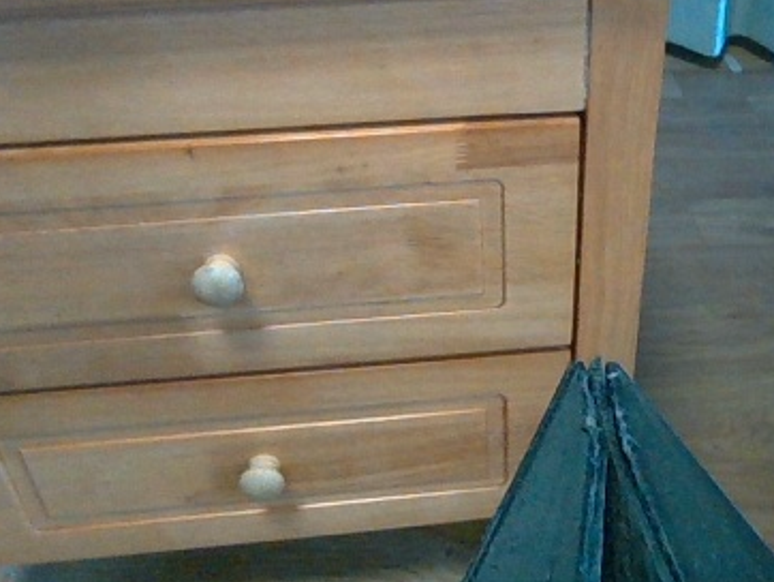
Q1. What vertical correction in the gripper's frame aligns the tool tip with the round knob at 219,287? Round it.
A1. Down: 18 cm

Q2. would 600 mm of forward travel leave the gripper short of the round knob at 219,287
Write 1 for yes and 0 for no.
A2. 0

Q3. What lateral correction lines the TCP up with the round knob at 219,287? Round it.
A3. Left: 15 cm

